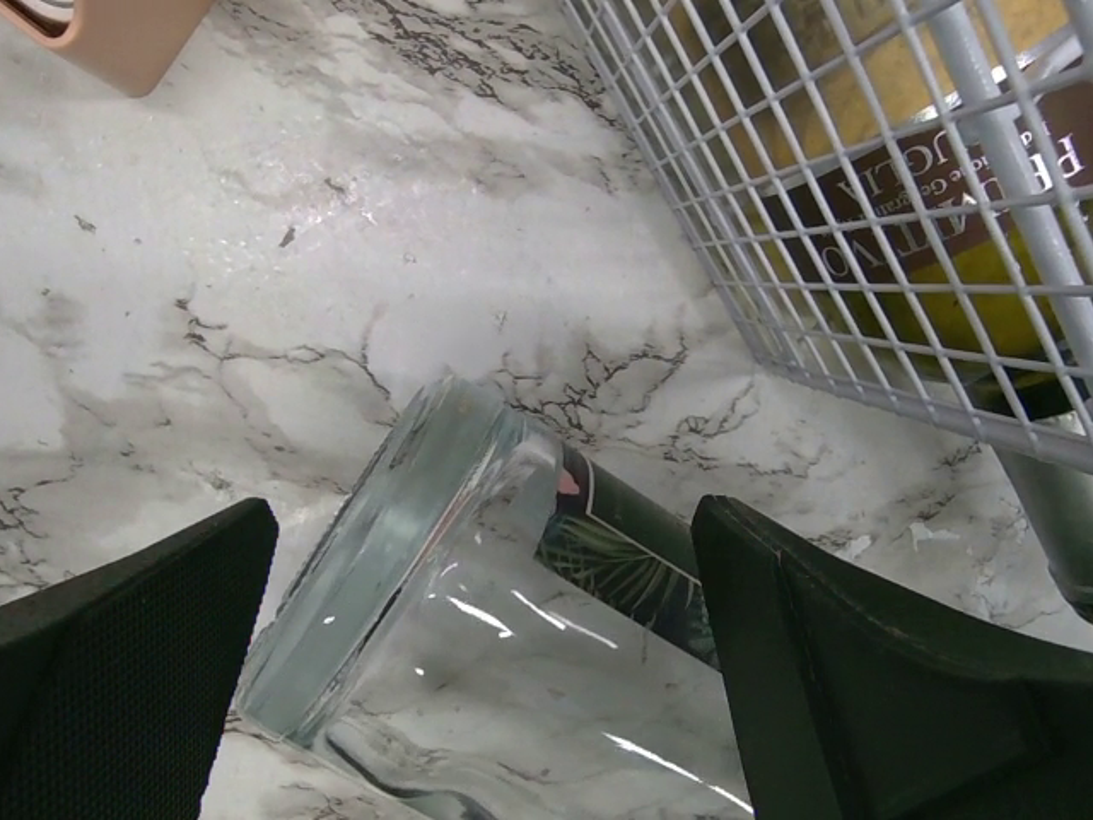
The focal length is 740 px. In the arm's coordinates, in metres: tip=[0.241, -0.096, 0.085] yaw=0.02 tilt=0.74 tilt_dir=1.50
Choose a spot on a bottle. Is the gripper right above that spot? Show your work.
Bottle: pixel (1088, 163)
Going straight down, the gripper lands at: (471, 448)
Error right in the image ~ 0.115 m
Error up in the image ~ 0.069 m
Image right, in the arm's axes = (cos(yaw), sin(yaw)) = (cos(0.02), sin(0.02)) = (1.000, 0.020)
Image up, in the arm's axes = (-sin(yaw), cos(yaw)) = (-0.020, 1.000)
Move = error right * image right + error up * image up = 0.115 * (1.000, 0.020) + 0.069 * (-0.020, 1.000) = (0.114, 0.071) m
Goal = tip + move = (0.241, -0.096) + (0.114, 0.071) = (0.355, -0.025) m
Length of the move = sqrt(0.114**2 + 0.071**2) = 0.134 m
Lined up (within 0.02 m)? 0.134 >= 0.02, so no
